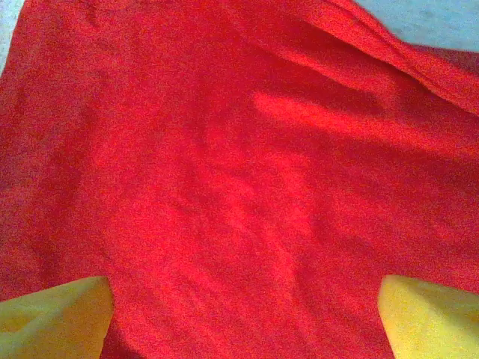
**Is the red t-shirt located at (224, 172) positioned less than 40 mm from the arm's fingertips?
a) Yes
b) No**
b) No

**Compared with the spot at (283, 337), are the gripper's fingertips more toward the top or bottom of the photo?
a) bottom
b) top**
b) top

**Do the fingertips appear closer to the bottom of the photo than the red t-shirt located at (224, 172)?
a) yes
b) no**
a) yes

